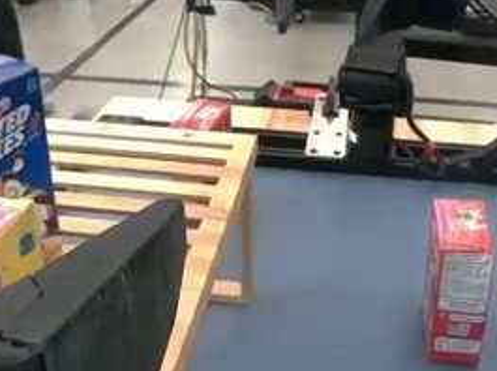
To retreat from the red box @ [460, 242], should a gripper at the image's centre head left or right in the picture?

left

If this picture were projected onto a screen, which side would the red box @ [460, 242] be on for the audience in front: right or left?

right

